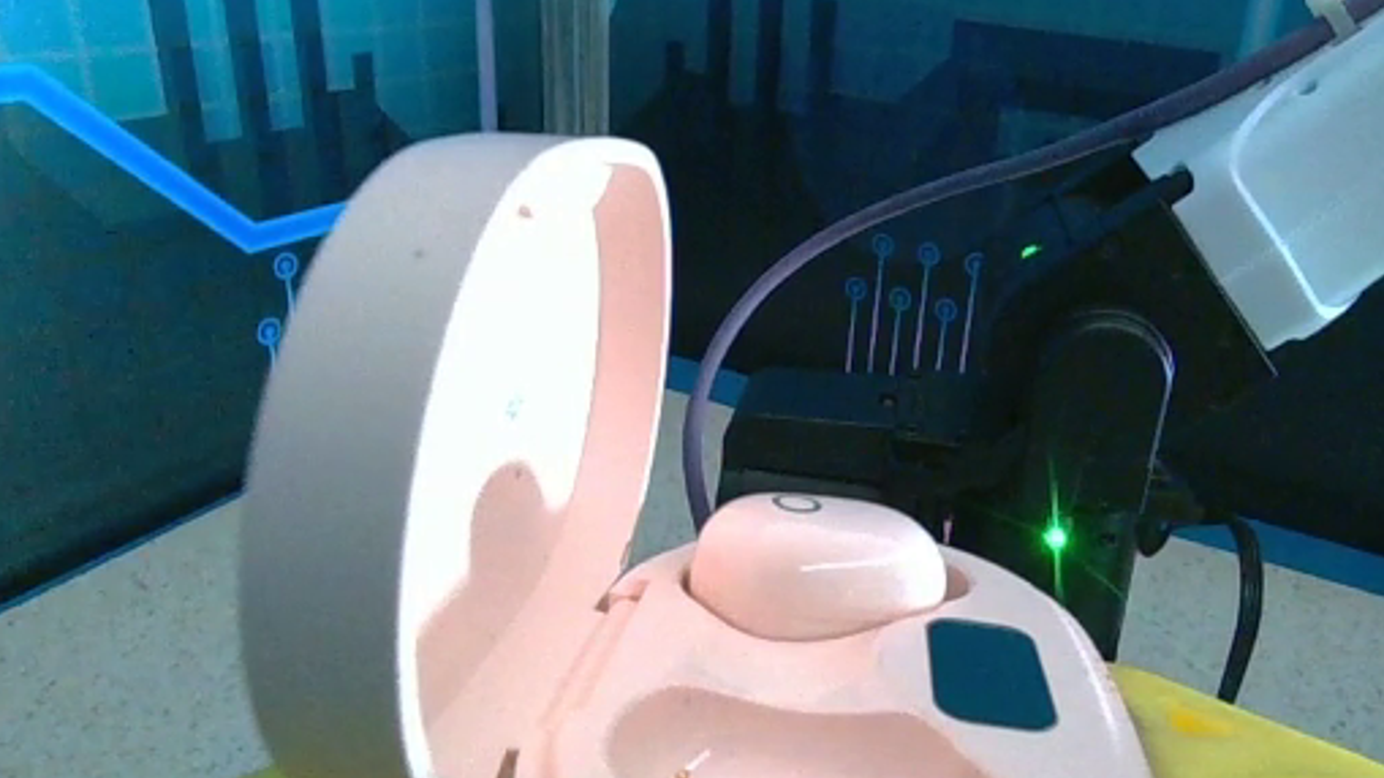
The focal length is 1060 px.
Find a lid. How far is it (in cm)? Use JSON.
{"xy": [379, 515], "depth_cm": 4.7}
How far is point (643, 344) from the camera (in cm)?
9.7
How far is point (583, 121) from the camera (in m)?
0.845
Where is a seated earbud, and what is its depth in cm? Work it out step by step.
Position in the image: (784, 564)
Edges: (692, 567), (944, 567)
Span in the image = 944 - 692 = 252 px
Real span ≈ 2.0 cm
Distance = focal length * real span / span in the image = 1060 * 2.0 / 252 = 8.4 cm
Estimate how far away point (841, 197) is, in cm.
78.9
